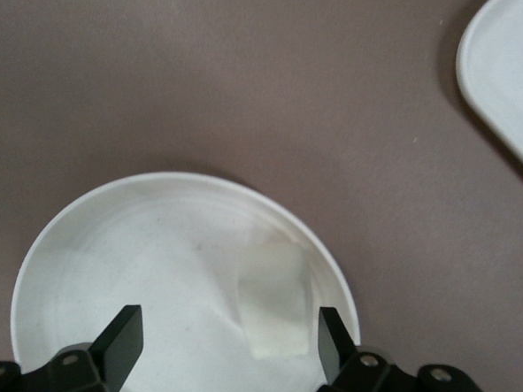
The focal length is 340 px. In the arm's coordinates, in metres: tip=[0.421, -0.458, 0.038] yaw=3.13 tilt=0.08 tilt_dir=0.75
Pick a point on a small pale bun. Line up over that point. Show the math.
Small pale bun: pixel (273, 303)
Going straight down, the gripper lands at: (237, 299)
Gap right in the image ≈ 0.021 m
Gap up in the image ≈ -0.001 m
Image right, in the arm's axes = (cos(yaw), sin(yaw)) = (cos(3.13), sin(3.13)) = (-1.000, 0.012)
Image up, in the arm's axes = (-sin(yaw), cos(yaw)) = (-0.012, -1.000)
Move = gap right · image right + gap up · image up = 0.021 · (-1.000, 0.012) + (-0.001) · (-0.012, -1.000) = (-0.021, 0.001) m
New position = tip + move = (0.421, -0.458) + (-0.021, 0.001) = (0.400, -0.457) m
Length of the move = √((-0.021)² + 0.001²) = 0.021 m
Lined up before the move (within 0.02 m)? 0.021 ≥ 0.02, so no
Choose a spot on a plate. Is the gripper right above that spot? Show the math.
Plate: pixel (142, 250)
Going straight down, the gripper lands at: (237, 299)
Gap right in the image ≈ -0.055 m
Gap up in the image ≈ 0.028 m
Image right, in the arm's axes = (cos(yaw), sin(yaw)) = (cos(3.13), sin(3.13)) = (-1.000, 0.012)
Image up, in the arm's axes = (-sin(yaw), cos(yaw)) = (-0.012, -1.000)
Move = gap right · image right + gap up · image up = -0.055 · (-1.000, 0.012) + 0.028 · (-0.012, -1.000) = (0.055, -0.029) m
New position = tip + move = (0.421, -0.458) + (0.055, -0.029) = (0.476, -0.487) m
Length of the move = √(0.055² + (-0.029)²) = 0.062 m
Lined up (within 0.02 m)? 0.062 ≥ 0.02, so no
